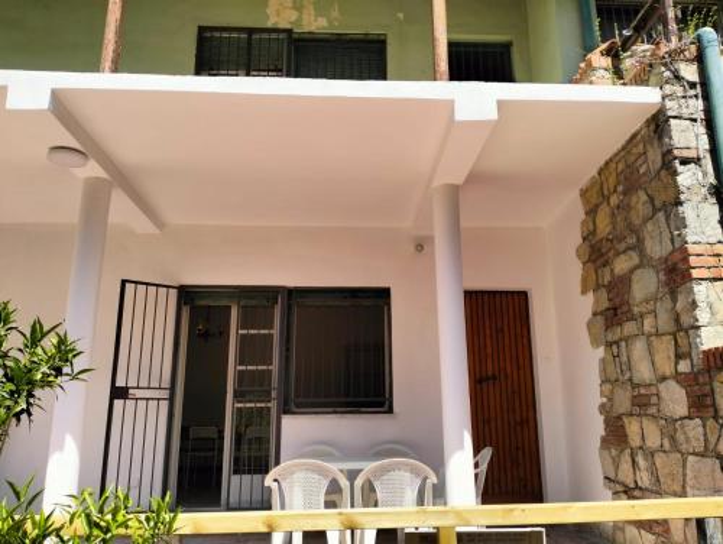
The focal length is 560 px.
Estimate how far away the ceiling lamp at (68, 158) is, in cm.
437.9
